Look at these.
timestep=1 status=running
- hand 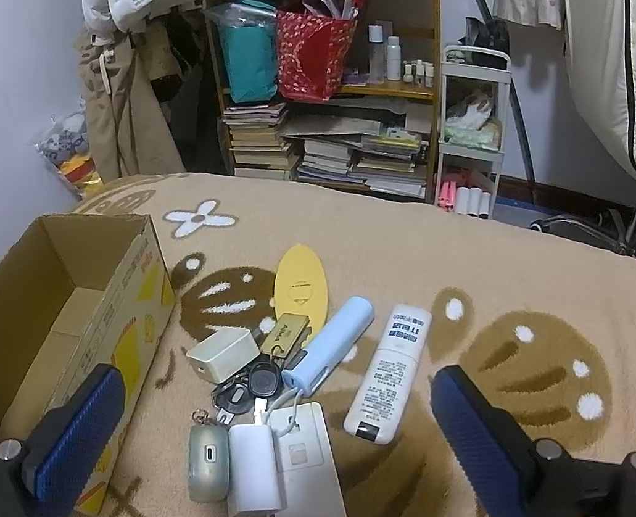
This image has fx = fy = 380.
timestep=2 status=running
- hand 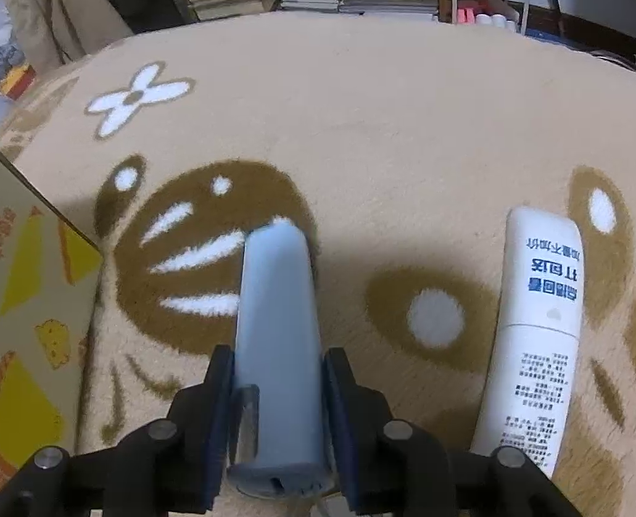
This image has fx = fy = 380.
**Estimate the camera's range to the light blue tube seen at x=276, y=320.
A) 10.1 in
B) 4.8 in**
B

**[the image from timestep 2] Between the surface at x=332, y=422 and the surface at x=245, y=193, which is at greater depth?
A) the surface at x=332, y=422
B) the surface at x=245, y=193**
B

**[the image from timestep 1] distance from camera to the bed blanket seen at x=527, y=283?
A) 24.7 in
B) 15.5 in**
B

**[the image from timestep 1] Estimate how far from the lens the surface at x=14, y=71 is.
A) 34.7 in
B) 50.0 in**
A

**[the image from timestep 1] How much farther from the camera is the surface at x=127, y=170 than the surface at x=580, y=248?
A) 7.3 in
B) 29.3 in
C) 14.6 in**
B

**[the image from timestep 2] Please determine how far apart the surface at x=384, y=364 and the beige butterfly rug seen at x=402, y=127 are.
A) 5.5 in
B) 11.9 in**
A

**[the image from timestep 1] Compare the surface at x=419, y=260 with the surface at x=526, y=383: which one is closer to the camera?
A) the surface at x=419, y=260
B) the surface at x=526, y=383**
B

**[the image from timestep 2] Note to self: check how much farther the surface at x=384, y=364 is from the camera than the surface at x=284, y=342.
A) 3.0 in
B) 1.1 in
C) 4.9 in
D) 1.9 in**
D

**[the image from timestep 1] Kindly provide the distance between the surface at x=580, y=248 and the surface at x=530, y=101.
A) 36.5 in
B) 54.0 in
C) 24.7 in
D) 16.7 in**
A

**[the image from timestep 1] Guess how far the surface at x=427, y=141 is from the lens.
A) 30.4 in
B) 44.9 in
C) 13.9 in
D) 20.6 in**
B

